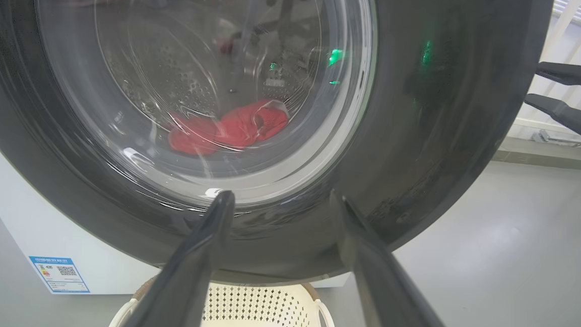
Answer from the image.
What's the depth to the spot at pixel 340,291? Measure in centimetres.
The camera is 56.8 centimetres from the spot at pixel 340,291.

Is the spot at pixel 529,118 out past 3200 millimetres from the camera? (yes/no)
no

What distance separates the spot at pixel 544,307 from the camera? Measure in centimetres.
It's about 62.2 centimetres away.

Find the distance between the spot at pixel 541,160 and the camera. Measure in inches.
It's roughly 55.4 inches from the lens.

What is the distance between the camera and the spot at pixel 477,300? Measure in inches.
It's about 24.0 inches away.

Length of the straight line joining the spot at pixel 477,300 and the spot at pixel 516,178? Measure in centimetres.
Around 94.5 centimetres.

